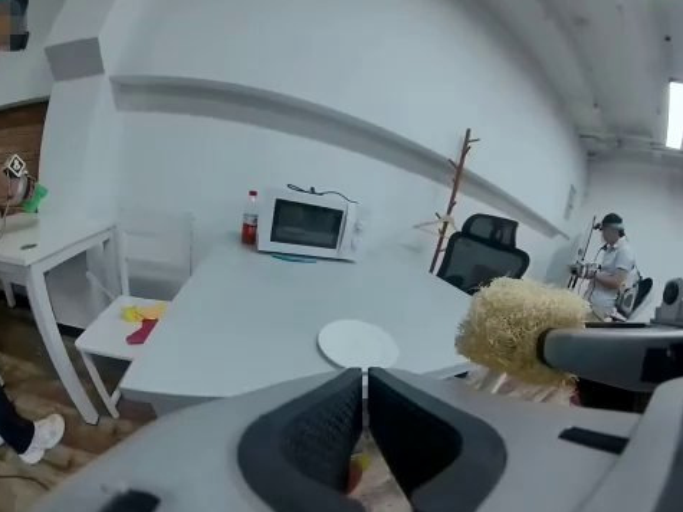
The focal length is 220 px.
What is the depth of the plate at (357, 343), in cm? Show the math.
True size ~ 15.9 cm
Opposite edges: (316, 338), (398, 351)
Size in the image = sqrt((398 - 316)**2 + (351 - 338)**2) = 83 px
Depth = focal length * true size / size in the image = 220 * 15.9 / 83 = 42.1 cm
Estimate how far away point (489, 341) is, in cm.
13.0
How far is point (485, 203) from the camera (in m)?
1.82
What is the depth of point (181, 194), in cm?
93.1
